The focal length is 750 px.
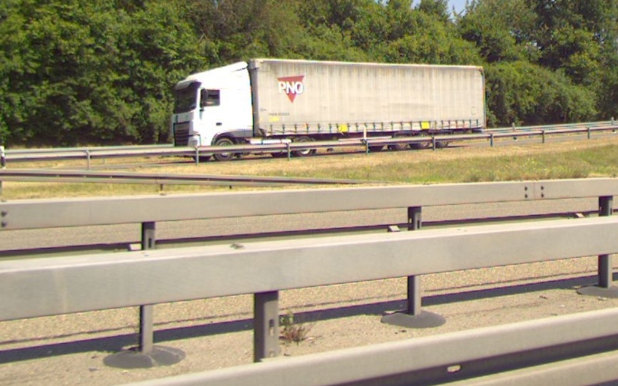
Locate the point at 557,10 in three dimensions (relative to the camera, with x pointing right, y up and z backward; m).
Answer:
(20.56, 14.43, -59.60)

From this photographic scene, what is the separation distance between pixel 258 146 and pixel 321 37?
1674 cm

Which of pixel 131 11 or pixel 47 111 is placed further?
pixel 131 11

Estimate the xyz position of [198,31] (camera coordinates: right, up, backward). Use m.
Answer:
(-6.14, 8.78, -42.94)

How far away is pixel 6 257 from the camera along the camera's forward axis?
378 inches

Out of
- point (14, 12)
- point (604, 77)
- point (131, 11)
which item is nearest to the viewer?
point (14, 12)

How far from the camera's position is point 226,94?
3424 centimetres

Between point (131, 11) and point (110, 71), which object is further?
point (131, 11)

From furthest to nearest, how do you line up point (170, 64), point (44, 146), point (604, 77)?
1. point (604, 77)
2. point (170, 64)
3. point (44, 146)

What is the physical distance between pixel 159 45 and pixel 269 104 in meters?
9.10

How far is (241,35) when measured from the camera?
140ft

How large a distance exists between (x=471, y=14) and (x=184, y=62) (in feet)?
90.8

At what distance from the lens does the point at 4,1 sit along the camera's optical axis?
120 feet

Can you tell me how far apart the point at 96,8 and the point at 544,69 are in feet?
105

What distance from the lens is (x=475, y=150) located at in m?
34.1

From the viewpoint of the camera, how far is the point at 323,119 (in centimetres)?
3421

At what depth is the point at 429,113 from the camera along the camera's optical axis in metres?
37.4

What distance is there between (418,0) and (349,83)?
20.6m

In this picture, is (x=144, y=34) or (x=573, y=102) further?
(x=573, y=102)

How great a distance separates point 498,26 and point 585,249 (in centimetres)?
5699

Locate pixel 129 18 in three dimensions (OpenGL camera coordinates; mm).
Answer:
(-9322, 8801, -40395)

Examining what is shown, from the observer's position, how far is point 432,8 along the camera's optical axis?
5438 cm

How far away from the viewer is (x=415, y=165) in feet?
97.8
